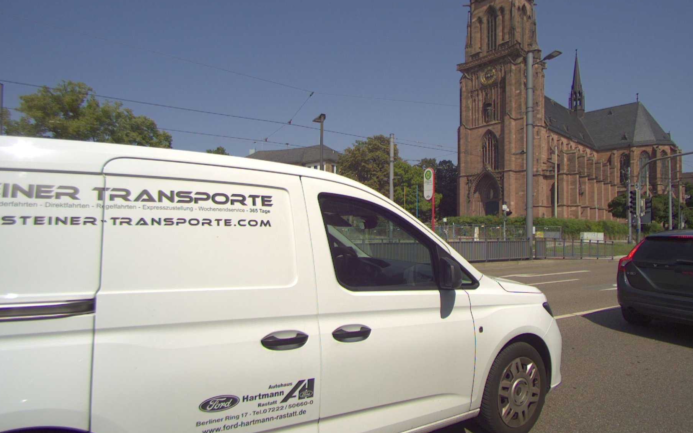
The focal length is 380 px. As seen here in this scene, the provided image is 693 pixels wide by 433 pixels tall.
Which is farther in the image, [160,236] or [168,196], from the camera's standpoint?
[168,196]

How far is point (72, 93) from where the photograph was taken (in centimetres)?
154

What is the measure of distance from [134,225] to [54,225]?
0.26 m

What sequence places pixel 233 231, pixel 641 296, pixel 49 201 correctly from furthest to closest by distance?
pixel 641 296 > pixel 233 231 > pixel 49 201

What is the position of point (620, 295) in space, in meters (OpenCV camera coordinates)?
(3.90, 1.09, 5.29)

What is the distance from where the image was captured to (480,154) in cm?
7275

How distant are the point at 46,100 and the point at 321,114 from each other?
1223mm

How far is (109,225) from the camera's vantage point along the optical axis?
61.9 inches

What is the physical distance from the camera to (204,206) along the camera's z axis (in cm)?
171

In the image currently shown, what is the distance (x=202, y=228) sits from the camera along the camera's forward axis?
5.51 feet

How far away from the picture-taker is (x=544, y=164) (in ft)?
238

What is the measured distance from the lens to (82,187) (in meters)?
1.56

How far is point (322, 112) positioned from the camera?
2122 millimetres

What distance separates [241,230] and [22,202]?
0.81 meters

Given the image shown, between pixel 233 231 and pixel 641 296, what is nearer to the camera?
pixel 233 231

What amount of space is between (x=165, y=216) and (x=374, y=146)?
235 feet

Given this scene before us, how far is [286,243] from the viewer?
1828mm

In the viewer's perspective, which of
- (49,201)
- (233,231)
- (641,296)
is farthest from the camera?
(641,296)

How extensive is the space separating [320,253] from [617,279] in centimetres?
475

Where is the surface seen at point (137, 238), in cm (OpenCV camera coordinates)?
(-84, 9, 153)

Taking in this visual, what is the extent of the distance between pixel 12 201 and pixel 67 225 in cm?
19

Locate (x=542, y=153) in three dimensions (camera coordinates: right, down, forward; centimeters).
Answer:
(3780, -1167, 7240)

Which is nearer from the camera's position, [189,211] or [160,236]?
[160,236]
